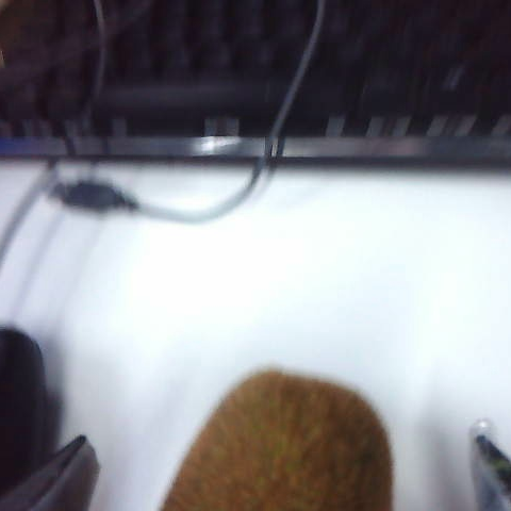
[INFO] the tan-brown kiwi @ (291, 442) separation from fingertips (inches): 0.2
